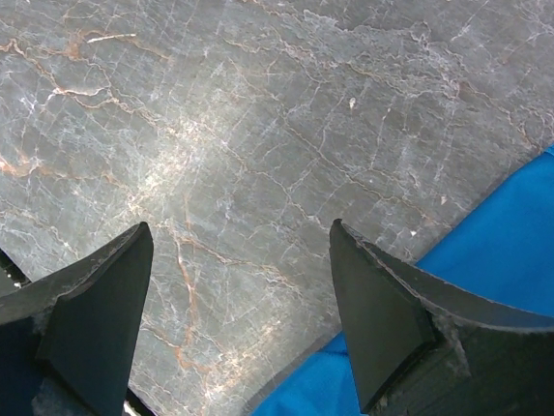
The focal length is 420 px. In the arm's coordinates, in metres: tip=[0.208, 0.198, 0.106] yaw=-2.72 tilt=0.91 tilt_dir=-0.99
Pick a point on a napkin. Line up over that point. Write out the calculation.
Napkin: pixel (553, 232)
Where the gripper would land: (275, 215)
Offset right in the picture: about 0.139 m
Offset up in the picture: about -0.007 m
Picture right, in the arm's axes = (cos(yaw), sin(yaw)) = (cos(-2.72), sin(-2.72)) = (-0.912, -0.409)
Picture up, in the arm's axes = (-sin(yaw), cos(yaw)) = (0.409, -0.912)
Move = offset right * picture right + offset up * picture up = 0.139 * (-0.912, -0.409) + (-0.007) * (0.409, -0.912) = (-0.130, -0.050) m
New position = tip + move = (0.208, 0.198) + (-0.130, -0.050) = (0.078, 0.148) m
Length of the move = sqrt((-0.130)^2 + (-0.050)^2) = 0.139 m
Lined up already (within 0.02 m)? 0.139 >= 0.02, so no
